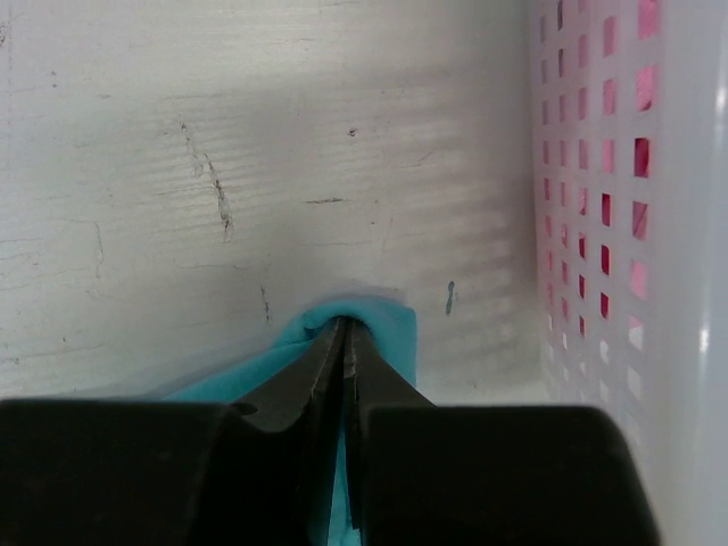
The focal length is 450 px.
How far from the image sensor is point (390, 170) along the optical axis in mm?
142

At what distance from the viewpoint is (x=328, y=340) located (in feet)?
0.400

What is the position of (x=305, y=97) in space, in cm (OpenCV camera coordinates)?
(-1.8, -5.5, 13.3)

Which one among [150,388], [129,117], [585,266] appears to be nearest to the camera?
[585,266]

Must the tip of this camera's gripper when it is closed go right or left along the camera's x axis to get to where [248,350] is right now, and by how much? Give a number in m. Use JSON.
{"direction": "left", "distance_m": 0.033}

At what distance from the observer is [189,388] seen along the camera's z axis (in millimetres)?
148

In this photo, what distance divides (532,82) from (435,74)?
0.098 feet

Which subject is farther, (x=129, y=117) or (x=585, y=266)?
(x=129, y=117)

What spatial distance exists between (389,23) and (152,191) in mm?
87

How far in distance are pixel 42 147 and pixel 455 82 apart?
0.404 ft

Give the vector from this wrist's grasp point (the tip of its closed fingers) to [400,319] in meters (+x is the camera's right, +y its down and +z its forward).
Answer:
(0.019, -0.003, 0.004)

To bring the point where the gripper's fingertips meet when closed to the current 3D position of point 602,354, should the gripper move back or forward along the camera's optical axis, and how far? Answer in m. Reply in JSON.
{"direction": "back", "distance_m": 0.048}

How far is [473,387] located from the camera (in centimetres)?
16.7

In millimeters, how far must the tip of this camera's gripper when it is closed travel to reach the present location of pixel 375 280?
19

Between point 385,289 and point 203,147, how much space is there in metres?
0.072

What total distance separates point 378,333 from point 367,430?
11.5 centimetres

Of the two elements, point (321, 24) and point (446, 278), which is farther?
point (446, 278)

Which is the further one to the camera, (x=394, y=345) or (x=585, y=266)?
(x=394, y=345)

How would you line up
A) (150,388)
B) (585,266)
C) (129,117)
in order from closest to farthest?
(585,266)
(129,117)
(150,388)

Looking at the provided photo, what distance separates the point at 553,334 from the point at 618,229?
2.32 inches

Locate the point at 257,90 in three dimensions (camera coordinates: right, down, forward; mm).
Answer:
(-31, -56, 130)

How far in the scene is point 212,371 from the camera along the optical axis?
150mm

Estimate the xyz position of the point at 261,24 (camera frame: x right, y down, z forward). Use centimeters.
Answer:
(-3.0, -7.3, 12.6)

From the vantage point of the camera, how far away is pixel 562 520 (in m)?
0.030

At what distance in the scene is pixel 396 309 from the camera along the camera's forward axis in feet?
0.503

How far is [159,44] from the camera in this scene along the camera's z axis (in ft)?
0.405

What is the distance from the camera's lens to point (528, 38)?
13.9cm
